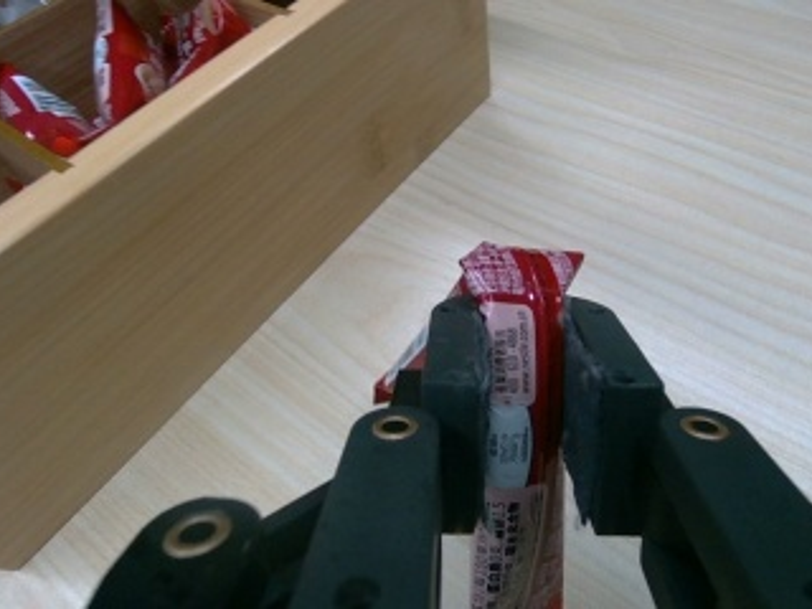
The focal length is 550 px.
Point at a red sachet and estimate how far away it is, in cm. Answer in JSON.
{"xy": [130, 67], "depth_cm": 14.3}
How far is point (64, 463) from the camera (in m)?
0.143
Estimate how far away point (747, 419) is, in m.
0.153
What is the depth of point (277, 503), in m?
0.150
